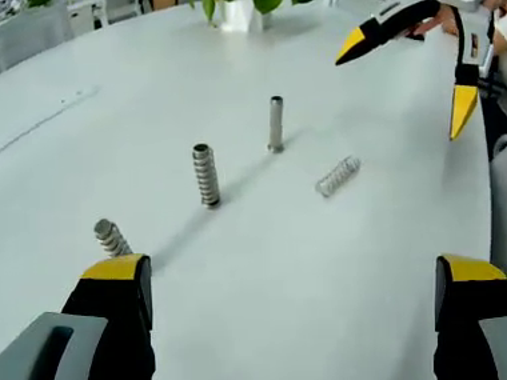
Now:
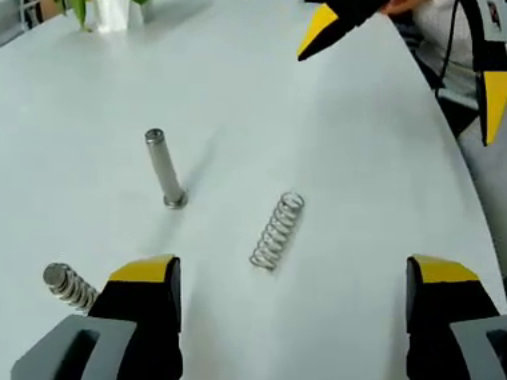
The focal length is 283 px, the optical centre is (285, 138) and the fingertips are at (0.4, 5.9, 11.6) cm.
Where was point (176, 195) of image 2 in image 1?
[278, 144]
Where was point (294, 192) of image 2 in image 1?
[355, 157]
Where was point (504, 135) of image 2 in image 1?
out of view
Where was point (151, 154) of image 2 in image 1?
[271, 111]
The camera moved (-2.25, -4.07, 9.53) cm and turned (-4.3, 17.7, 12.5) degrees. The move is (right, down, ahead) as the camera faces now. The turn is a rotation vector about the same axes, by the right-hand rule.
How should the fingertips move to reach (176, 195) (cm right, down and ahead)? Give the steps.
Match in image 1: (278, 144)
Lens distortion: small
Without the rotation = (278, 144) rotated by (4.3, -17.7, -12.5) degrees = (187, 134)
Shift in y = 134 − 195 = -61 px
Pixels from centre = 134 − 138 = -4 px
Depth = (focal length × move down − pixels from centre × move ahead) / shift = (283 × (-4.07) − (-4) × 9.53) / (-61) = (-1151.81 − (-38.12)) / (-61) = -1113.69 / (-61) = 18.3 cm
Right of the camera ≈ -7.5 cm
Down from the camera ≈ 3.9 cm
Offset = (right, down, depth) − fingertips = (-7.5, 3.9, 18.3) − (0.4, 5.9, 11.6) = (-7.9, -2.0, 6.7) cm
Between the fingers? no
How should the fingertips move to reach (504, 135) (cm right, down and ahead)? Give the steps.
Match in image 1: out of view, so can't triangulate
Estimated depth ≈ 19.7 cm
Right of the camera ≈ 19.6 cm
Down from the camera ≈ -0.3 cm
Offset = (right, down, depth) − fingertips = (19.6, -0.3, 19.7) − (0.4, 5.9, 11.6) = (19.2, -6.2, 8.1) cm
Between the fingers? no
